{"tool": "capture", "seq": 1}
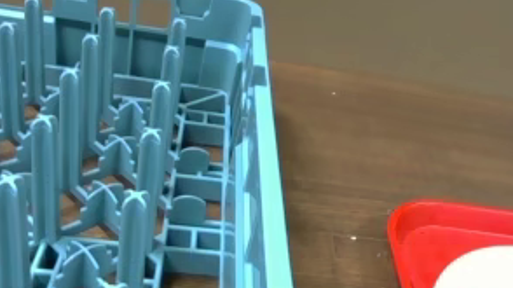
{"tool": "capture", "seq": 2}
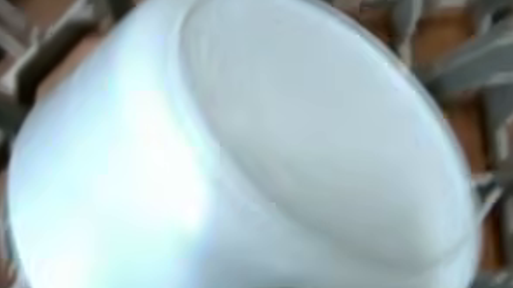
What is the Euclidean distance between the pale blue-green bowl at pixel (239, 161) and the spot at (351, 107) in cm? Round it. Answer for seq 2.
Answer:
4
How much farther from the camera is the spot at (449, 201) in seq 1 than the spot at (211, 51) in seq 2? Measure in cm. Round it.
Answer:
32
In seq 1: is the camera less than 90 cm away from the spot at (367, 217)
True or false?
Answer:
True.
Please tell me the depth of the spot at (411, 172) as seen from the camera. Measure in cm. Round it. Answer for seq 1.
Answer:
47
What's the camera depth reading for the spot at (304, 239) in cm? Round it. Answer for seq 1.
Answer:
38
